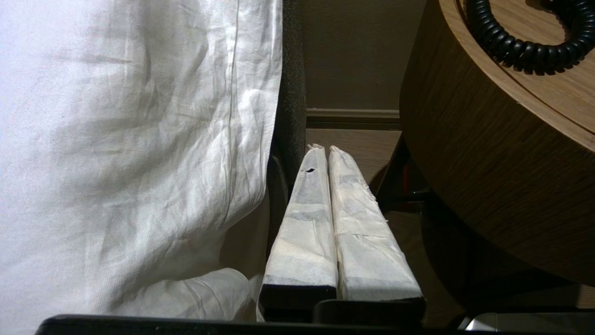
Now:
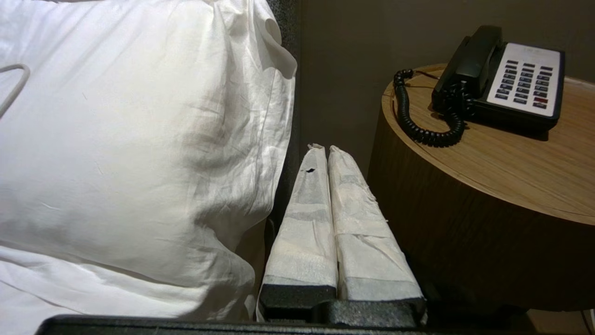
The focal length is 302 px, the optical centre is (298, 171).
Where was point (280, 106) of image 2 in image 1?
[259, 16]
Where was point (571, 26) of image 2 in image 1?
out of view
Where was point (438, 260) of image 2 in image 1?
[507, 235]
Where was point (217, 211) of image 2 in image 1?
[158, 260]
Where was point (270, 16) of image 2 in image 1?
out of view
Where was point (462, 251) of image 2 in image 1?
[553, 235]
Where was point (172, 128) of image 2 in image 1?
[24, 123]
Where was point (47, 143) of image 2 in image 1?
out of view
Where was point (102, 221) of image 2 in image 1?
out of view
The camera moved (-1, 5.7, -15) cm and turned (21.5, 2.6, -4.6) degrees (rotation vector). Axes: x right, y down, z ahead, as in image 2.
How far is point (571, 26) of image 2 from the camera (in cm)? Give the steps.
Match in image 1: out of view, so can't triangulate
Depth ≈ 59.2 cm
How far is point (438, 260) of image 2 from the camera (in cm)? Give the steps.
Match in image 1: (507, 235)
Lens distortion: small
With the camera's turn undone = (507, 235) rotated by (-21.5, -2.6, 4.6) degrees = (511, 386)
Parallax in y = 386 − 260 = 126 px
Pixels from centre = 386 − 171 = 215 px
Depth = (focal length × move down − pixels from centre × move ahead) ÷ parallax = (302 × 5.7 − 215 × (-15)) ÷ 126 = (1721.4 − (-3225)) ÷ 126 = 4946.4 ÷ 126 = 39.3 cm
